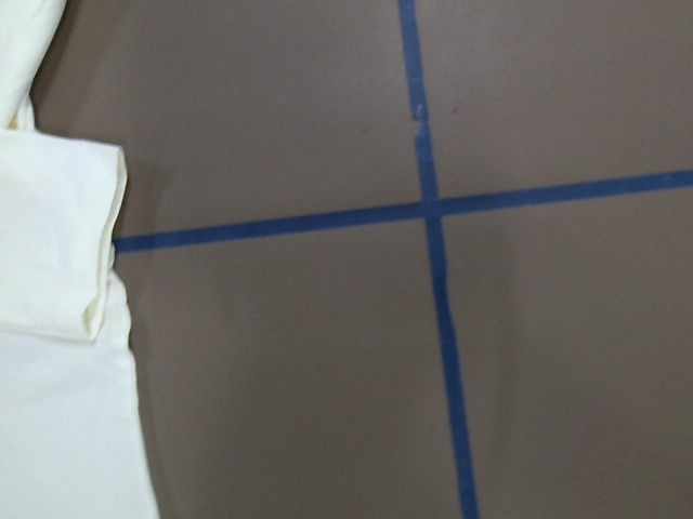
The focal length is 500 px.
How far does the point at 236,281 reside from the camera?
0.982 ft

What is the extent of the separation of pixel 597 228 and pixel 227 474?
0.845 feet

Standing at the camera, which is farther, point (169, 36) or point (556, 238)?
point (169, 36)

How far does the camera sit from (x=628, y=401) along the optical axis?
0.28 metres

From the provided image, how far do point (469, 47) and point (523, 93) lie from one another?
0.04 meters

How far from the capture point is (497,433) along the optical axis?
0.28m

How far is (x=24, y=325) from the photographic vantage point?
0.990 ft

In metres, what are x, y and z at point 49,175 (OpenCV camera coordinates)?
(-0.184, -0.051, 0.308)

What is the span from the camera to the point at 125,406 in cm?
29.8

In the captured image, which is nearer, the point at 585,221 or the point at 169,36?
the point at 585,221

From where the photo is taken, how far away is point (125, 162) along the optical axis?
308mm

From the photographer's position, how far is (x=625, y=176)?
288mm

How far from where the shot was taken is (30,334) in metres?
0.30

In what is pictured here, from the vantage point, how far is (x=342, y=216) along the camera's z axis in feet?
0.98

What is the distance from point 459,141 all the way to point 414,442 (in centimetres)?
17.8

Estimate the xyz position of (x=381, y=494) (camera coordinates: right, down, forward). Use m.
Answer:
(0.019, 0.136, 0.287)

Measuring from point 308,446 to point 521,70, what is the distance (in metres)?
0.25

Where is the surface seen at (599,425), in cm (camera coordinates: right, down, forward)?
(14.2, 9.5, 28.2)

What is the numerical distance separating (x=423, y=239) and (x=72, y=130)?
228mm

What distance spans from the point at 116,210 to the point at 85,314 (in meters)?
0.07

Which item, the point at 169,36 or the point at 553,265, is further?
the point at 169,36
